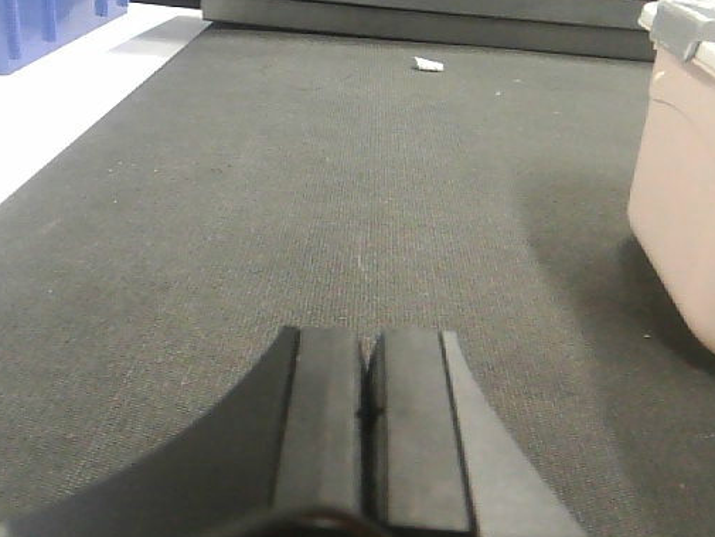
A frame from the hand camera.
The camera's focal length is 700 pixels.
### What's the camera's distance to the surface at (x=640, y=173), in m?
approximately 0.472 metres

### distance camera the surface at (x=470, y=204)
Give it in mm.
approximately 510 millimetres

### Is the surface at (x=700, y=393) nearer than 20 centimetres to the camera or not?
no

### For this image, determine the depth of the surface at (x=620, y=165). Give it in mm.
approximately 628 millimetres

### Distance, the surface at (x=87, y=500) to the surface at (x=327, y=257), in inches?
approximately 14.1 inches

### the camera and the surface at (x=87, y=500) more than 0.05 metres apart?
yes

